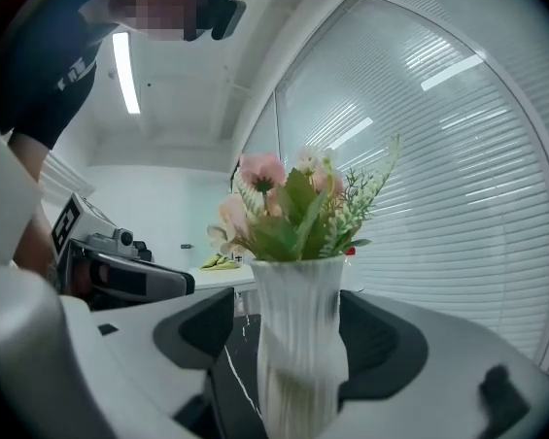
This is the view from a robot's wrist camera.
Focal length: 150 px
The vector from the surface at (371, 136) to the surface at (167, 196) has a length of 317 centimeters.
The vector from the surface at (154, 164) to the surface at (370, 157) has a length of 356 centimeters.
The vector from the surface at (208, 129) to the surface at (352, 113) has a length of 349 centimeters.
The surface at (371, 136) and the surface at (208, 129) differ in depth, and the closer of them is the surface at (371, 136).
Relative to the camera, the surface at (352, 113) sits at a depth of 50 centimeters.
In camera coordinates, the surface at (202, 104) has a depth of 226 centimeters.
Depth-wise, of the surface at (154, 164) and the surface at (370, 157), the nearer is the surface at (370, 157).
